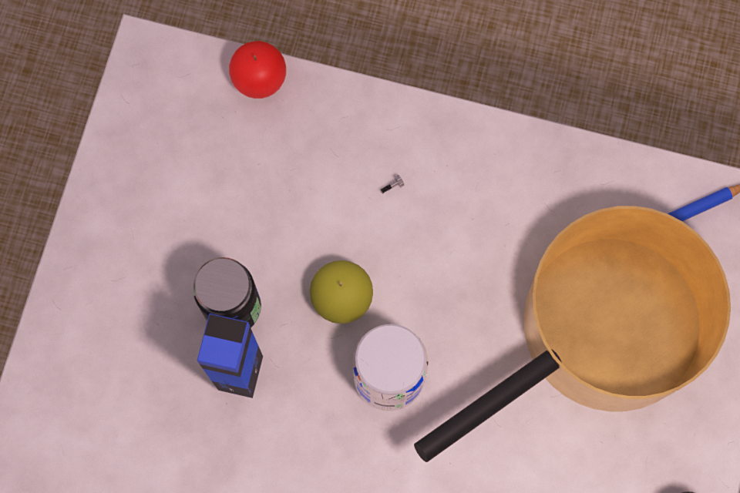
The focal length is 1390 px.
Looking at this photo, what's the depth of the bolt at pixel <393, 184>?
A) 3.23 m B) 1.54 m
B

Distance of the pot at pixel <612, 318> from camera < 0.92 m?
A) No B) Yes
A

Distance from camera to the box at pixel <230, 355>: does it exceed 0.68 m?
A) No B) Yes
B

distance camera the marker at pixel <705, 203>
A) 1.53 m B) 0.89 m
A

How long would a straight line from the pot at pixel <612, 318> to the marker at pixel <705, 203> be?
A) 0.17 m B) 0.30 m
A

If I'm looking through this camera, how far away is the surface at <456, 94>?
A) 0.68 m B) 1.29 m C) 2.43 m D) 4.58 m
C

